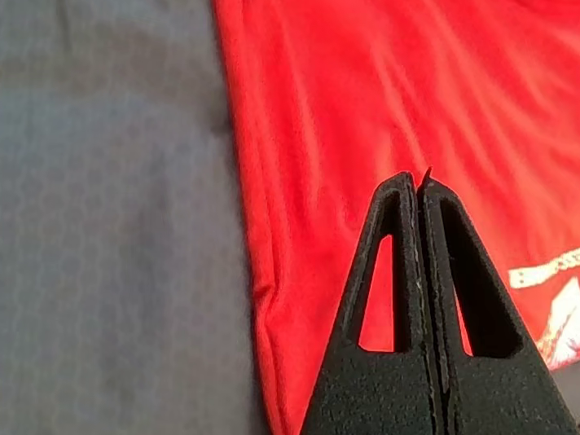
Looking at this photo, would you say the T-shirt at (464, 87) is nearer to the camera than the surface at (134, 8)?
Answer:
nope
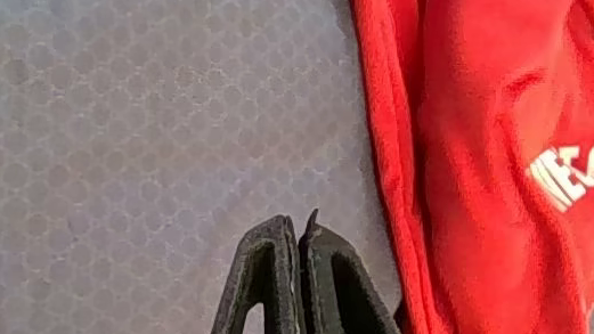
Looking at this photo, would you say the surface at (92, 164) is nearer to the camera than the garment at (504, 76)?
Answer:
yep
